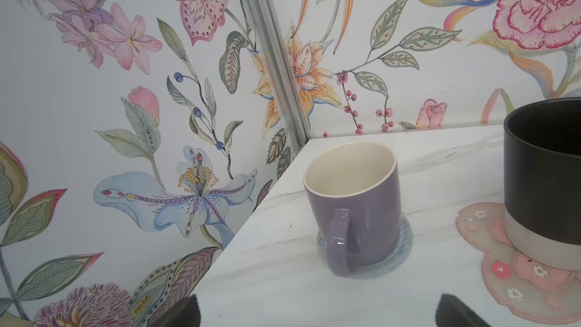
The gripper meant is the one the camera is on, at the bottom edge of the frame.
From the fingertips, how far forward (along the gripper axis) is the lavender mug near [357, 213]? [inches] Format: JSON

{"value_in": 3.9}

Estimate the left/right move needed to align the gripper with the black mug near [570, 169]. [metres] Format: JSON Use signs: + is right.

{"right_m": 0.151}

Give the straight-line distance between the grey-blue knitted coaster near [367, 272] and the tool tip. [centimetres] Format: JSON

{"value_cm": 15.7}

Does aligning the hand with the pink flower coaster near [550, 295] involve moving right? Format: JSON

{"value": true}

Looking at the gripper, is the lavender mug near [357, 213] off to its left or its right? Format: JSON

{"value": "right"}

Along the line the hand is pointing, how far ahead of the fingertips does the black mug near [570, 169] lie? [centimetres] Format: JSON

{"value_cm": 7.1}

